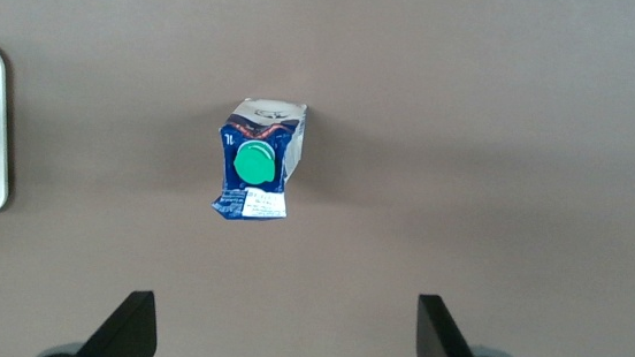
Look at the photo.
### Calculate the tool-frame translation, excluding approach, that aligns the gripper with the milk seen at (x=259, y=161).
Left: 3.7 cm / up: 2.1 cm

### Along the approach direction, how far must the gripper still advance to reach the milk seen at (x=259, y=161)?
20.7 cm

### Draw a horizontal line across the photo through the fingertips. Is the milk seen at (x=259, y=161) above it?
Yes

